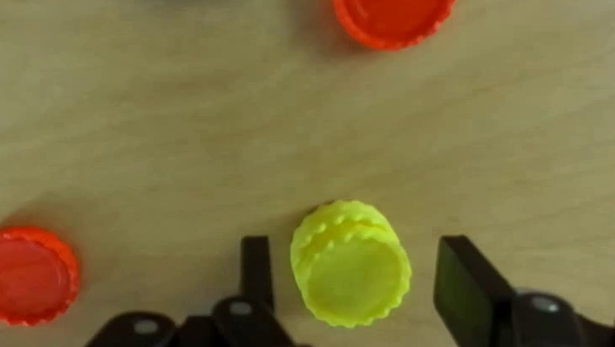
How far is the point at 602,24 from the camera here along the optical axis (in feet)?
0.589

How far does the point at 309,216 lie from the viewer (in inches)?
7.26

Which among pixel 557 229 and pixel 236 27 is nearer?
pixel 236 27

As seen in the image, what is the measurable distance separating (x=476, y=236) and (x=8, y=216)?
14.1 cm

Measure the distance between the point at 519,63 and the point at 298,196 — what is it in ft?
0.234

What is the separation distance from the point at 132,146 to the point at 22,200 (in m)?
0.035

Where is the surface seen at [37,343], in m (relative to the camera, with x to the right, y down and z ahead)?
(-0.086, 0.054, 0.187)

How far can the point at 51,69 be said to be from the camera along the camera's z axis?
6.11 inches

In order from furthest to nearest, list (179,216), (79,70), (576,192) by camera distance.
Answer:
1. (576,192)
2. (179,216)
3. (79,70)

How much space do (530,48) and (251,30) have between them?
7.7 centimetres

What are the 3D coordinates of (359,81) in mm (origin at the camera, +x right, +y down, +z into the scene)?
(14, -25, 173)

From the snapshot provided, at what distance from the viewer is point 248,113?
17.0 cm

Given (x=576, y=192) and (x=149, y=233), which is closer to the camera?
(x=149, y=233)

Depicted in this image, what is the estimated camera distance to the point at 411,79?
175mm

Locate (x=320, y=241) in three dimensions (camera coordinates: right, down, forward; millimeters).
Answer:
(3, 19, 175)

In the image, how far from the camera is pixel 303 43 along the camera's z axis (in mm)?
165

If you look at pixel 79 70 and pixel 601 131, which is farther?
pixel 601 131

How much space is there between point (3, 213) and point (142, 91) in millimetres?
54

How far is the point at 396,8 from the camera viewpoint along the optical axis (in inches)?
6.36

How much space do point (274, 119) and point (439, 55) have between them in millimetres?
48

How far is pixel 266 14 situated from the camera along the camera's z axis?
16.0cm

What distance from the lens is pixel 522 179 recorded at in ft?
0.641

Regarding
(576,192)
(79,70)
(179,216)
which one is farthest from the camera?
(576,192)
